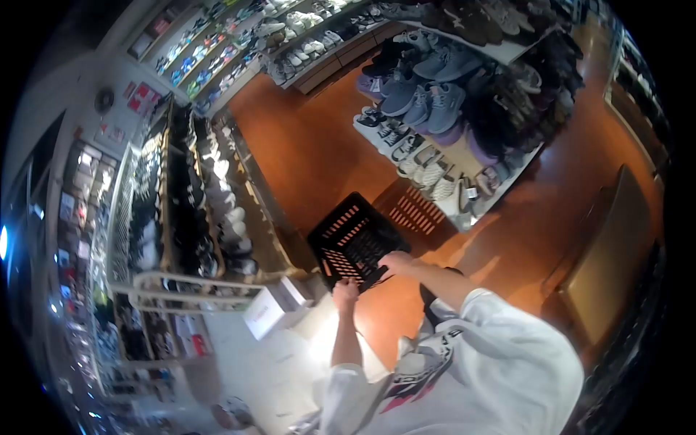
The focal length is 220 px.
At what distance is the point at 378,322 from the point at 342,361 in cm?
99.5

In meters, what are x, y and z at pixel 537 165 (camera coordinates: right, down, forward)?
(1.308, -0.334, 1.010)

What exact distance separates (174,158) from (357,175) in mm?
1415

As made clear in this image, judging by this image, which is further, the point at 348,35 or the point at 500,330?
the point at 348,35

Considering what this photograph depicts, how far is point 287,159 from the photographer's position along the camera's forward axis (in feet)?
5.899

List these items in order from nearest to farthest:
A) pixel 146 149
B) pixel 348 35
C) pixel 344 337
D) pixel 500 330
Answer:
pixel 500 330, pixel 344 337, pixel 146 149, pixel 348 35

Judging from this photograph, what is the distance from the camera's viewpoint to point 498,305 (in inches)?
10.66

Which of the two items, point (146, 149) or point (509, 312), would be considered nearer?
point (509, 312)

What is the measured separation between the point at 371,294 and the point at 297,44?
7.105 ft

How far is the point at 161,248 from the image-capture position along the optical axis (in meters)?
0.691

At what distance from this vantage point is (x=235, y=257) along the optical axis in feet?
3.810

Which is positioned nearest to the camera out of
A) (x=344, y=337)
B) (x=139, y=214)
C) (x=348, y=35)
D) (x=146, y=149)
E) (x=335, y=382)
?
(x=335, y=382)

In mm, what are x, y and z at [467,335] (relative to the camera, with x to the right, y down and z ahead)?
(214, 201, 290)

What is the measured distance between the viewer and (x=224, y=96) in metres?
2.479

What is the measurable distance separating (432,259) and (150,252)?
4.897 feet

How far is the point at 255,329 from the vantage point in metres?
1.184

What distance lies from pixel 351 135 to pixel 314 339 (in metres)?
1.540

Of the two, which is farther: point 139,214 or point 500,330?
point 139,214

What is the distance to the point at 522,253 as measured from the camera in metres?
1.020

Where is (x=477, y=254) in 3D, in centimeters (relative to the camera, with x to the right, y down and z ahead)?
(82.9, 23.1, 115.1)

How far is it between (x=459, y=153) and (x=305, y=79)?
1.683 m

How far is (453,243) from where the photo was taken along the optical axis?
1245 millimetres

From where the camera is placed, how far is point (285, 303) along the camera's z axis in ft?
4.146
